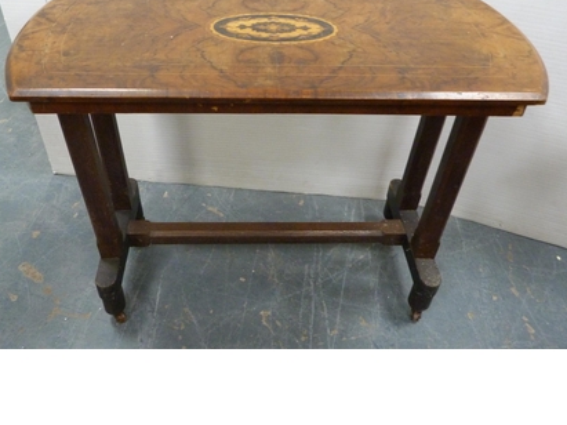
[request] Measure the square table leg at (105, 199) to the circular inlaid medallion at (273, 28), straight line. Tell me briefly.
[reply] Looks like 0.49 m.
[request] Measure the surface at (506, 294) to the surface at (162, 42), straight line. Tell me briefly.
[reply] Looks like 1.03 m.
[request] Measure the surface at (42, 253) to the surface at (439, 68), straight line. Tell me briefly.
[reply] Looks like 1.11 m.
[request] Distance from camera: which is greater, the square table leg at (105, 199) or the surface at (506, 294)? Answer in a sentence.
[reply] The surface at (506, 294), it's more distant.
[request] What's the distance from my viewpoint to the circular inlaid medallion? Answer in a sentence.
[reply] Its depth is about 1.17 m.
